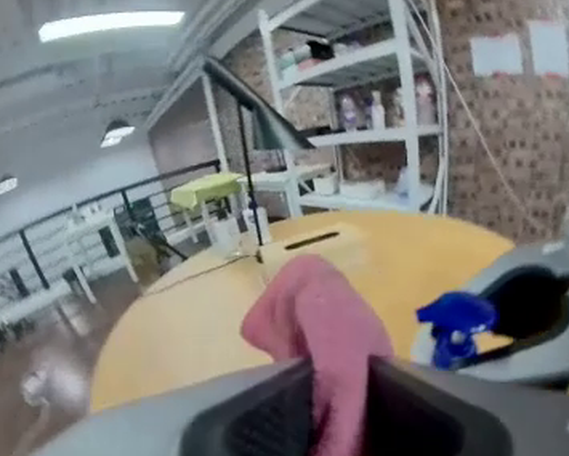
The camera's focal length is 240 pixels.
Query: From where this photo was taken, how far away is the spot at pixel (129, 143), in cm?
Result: 540.8 cm
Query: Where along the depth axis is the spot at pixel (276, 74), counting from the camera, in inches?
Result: 59.6 in
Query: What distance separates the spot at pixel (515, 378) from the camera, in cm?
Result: 7.5 cm
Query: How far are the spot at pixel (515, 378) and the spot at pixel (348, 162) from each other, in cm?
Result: 212.9 cm
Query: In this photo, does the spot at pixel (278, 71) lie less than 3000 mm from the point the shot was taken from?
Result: yes
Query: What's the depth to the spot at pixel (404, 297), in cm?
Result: 39.7 cm
